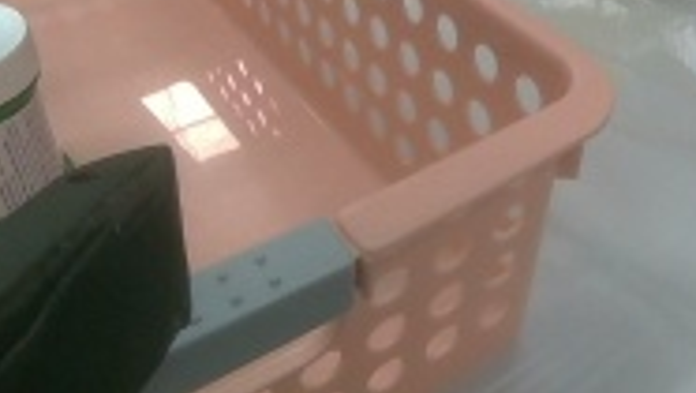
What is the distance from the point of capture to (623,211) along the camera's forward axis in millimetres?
242

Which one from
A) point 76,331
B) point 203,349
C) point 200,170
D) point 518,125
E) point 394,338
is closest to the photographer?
point 76,331

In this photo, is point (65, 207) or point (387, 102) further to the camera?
point (387, 102)

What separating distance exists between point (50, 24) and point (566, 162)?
0.24 meters

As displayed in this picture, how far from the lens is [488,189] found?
0.14m

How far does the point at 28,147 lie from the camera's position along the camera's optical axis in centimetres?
23.7

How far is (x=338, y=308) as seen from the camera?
0.13 metres

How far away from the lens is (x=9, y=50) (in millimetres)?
219

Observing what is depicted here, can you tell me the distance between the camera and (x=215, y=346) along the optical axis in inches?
4.62

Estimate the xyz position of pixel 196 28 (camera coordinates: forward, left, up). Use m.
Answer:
(0.324, 0.058, 0.066)

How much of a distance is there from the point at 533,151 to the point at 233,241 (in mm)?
124

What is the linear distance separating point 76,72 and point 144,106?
0.04 meters

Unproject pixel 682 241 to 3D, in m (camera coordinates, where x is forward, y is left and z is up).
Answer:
(0.233, -0.100, -0.014)

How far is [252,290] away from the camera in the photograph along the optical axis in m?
0.12

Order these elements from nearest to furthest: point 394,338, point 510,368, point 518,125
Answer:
point 518,125
point 394,338
point 510,368

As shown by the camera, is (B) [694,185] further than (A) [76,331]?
Yes

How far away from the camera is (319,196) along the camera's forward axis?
0.25 metres

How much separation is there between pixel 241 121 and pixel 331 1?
0.06m

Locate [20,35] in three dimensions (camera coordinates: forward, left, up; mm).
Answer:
(223, 84, 43)

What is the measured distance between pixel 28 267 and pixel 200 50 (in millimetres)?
252

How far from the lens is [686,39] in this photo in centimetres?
30.5

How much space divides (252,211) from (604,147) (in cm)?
11.6

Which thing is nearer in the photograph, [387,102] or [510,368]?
[510,368]
